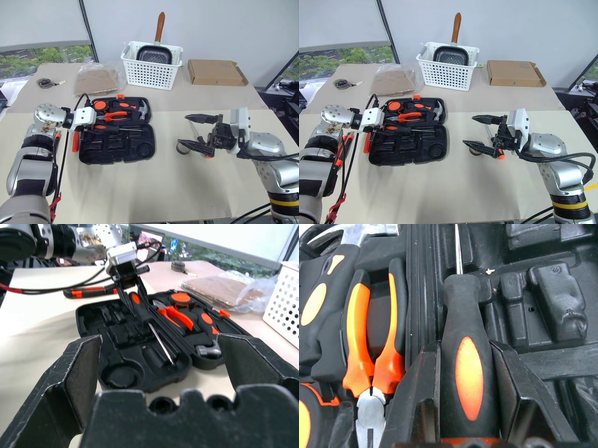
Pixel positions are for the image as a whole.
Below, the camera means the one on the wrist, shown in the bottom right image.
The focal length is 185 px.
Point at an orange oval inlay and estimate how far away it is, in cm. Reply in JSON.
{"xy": [467, 378], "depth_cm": 6.9}
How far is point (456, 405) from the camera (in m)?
0.066
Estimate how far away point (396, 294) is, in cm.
12.3
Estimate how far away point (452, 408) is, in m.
0.067
